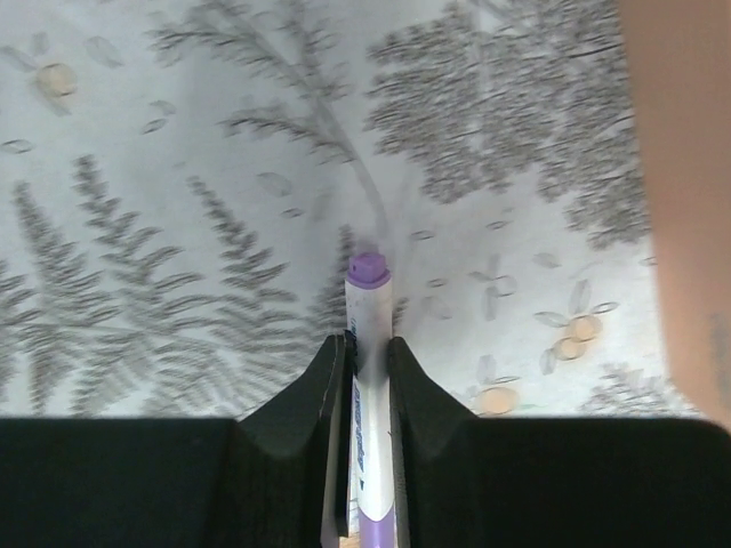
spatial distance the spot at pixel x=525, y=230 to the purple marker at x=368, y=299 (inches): 2.0
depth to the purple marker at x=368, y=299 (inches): 5.5
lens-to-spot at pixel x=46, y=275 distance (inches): 5.6
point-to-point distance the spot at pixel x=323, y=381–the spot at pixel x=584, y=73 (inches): 4.0
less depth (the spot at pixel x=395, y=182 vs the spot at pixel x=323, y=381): spot at pixel x=323, y=381
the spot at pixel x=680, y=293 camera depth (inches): 5.3
